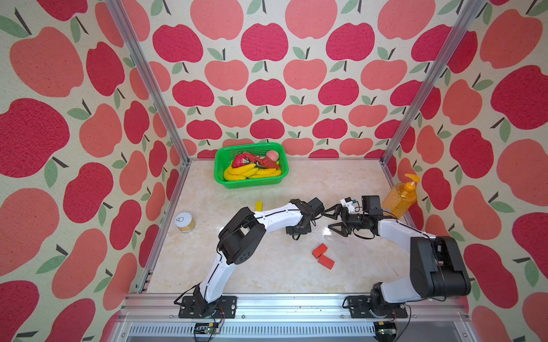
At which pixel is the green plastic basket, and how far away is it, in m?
(225, 154), 1.153 m
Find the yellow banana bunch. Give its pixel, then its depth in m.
(245, 172), 1.064 m
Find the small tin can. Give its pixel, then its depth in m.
(184, 221), 0.918 m
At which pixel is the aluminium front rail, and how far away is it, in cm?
(436, 322), 77.7 cm
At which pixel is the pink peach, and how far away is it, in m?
(273, 154), 1.156 m
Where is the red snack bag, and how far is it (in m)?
(246, 159), 1.099 m
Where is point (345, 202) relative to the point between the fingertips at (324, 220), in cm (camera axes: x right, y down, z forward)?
8.8, -7.6, -0.1
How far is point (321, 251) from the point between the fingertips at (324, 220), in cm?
13.1
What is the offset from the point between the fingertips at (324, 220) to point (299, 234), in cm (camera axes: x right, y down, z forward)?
-11.5, 3.9, -7.1
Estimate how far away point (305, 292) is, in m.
0.794
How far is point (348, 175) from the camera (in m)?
1.158
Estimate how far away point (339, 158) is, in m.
1.281
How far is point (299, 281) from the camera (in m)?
0.815
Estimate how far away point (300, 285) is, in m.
0.806
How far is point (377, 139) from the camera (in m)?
1.174
